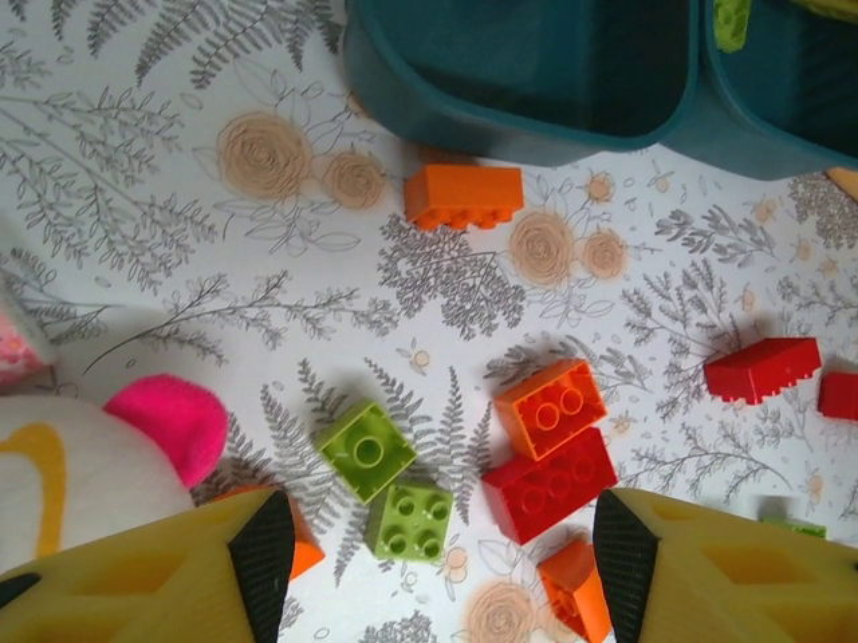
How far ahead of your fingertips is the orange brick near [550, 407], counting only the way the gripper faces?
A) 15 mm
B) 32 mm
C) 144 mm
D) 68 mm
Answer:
C)
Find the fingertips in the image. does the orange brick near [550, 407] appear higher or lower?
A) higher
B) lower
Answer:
A)
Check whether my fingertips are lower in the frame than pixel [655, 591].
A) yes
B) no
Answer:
B)
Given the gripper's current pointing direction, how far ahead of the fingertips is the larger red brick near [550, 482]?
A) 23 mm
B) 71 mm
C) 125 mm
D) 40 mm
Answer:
C)
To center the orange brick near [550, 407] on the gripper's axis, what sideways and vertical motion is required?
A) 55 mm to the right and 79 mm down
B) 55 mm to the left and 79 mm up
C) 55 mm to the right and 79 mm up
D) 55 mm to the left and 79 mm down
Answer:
A)
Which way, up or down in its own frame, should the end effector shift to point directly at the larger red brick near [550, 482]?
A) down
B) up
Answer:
A)
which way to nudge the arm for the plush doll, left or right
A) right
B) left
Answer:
B)
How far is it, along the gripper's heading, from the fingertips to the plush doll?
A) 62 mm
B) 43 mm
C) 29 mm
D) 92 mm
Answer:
B)
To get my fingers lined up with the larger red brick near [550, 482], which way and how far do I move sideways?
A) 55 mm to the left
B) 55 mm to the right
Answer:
B)
